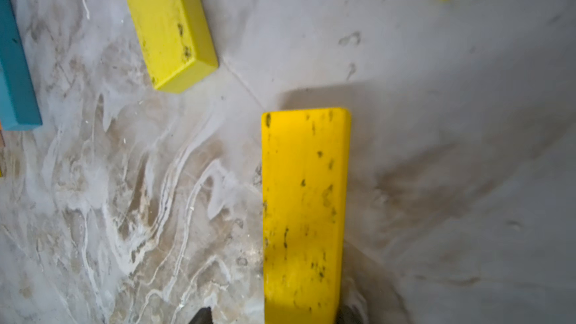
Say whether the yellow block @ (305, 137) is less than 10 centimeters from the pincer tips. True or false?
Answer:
true
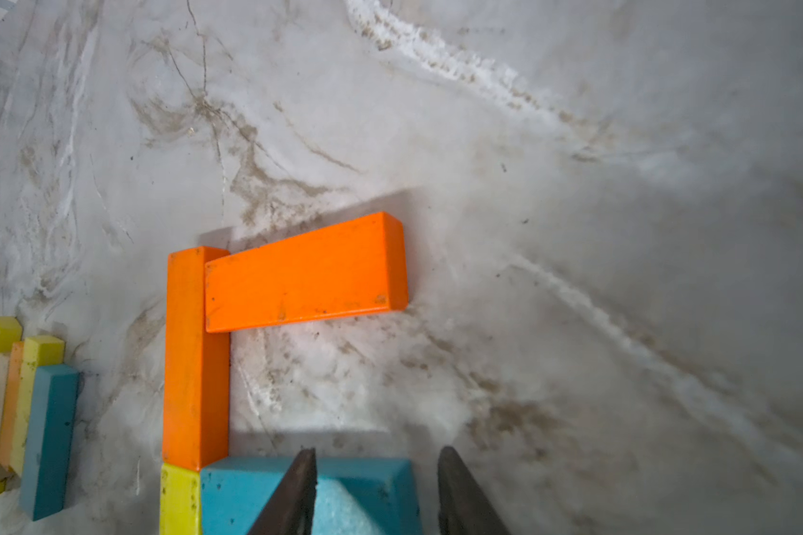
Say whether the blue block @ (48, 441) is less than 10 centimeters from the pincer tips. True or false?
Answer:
false
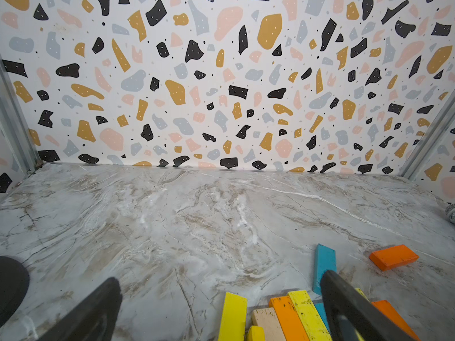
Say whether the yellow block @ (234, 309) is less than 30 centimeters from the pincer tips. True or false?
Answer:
true
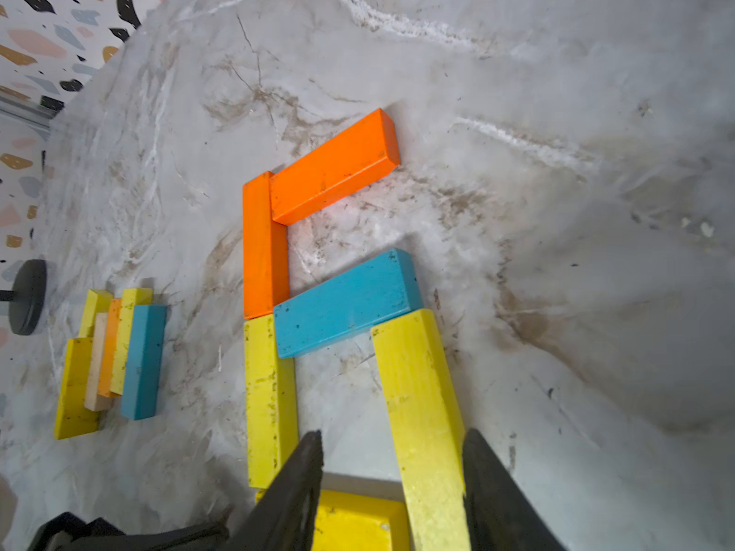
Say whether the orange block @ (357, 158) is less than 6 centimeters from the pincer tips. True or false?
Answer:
false
